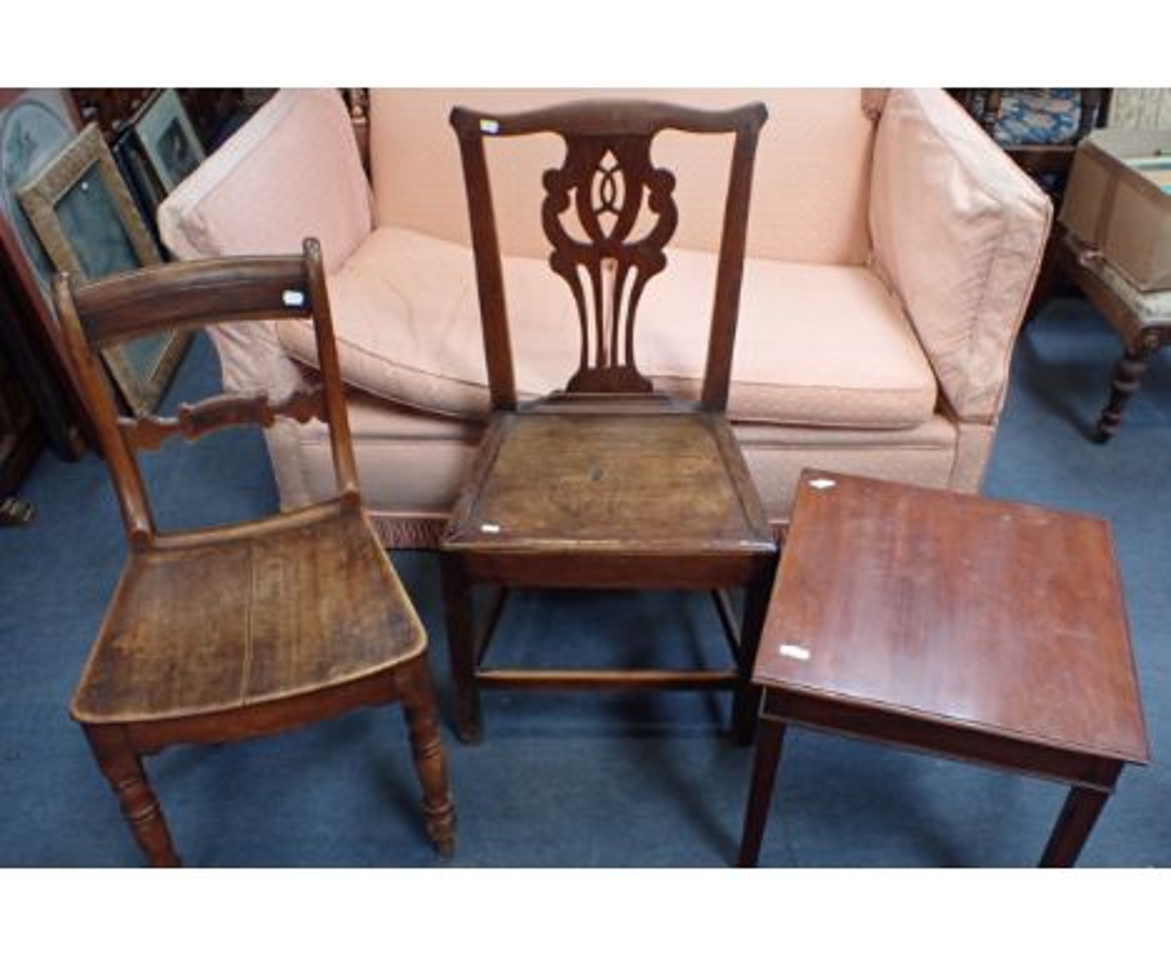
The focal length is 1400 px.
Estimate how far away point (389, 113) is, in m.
2.847
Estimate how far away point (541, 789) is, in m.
2.272
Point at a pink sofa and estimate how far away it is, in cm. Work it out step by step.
Pixel: (814, 309)
Opposite edges: (168, 241), (1032, 286)
Apparent size = √((1032 - 168)² + (286 - 241)²) = 865 px
Actual size ≈ 156.6 cm
Distance = focal length × actual size / apparent size = 1400 × 156.6 / 865 = 253.5 cm
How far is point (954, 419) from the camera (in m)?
2.487
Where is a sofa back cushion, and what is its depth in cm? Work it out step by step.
Pixel: (781, 191)
Opposite edges: (371, 156), (866, 176)
Apparent size = √((866 - 371)² + (176 - 156)²) = 495 px
Actual size ≈ 100.0 cm
Distance = focal length × actual size / apparent size = 1400 × 100.0 / 495 = 282.8 cm
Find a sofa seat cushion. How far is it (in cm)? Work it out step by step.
Pixel: (771, 369)
Opposite edges: (281, 324), (927, 364)
Apparent size = √((927 - 281)² + (364 - 324)²) = 647 px
Actual size ≈ 116.6 cm
Distance = focal length × actual size / apparent size = 1400 × 116.6 / 647 = 252.3 cm
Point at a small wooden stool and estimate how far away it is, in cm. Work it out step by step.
Pixel: (952, 641)
Opposite edges: (776, 586), (1137, 701)
Apparent size = √((1137 - 776)² + (701 - 586)²) = 379 px
Actual size ≈ 52.4 cm
Distance = focal length × actual size / apparent size = 1400 × 52.4 / 379 = 193.6 cm
